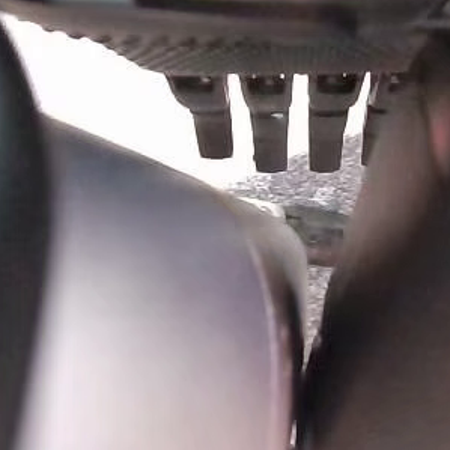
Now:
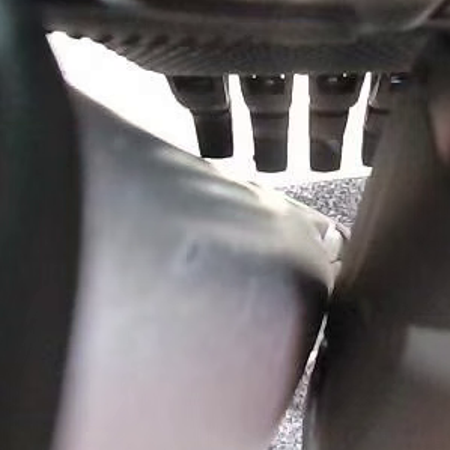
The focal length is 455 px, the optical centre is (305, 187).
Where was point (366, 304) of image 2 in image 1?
on the gripper
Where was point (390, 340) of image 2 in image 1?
on the gripper
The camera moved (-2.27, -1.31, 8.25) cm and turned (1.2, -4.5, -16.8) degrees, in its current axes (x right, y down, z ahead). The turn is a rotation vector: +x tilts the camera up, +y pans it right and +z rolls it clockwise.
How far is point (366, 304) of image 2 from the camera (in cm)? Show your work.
Same point in image 1: it moves with the camera, so can't triangulate
Estimated depth ≈ 8.0 cm
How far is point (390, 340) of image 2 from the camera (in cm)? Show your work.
Same point in image 1: it moves with the camera, so can't triangulate
Estimated depth ≈ 7.6 cm
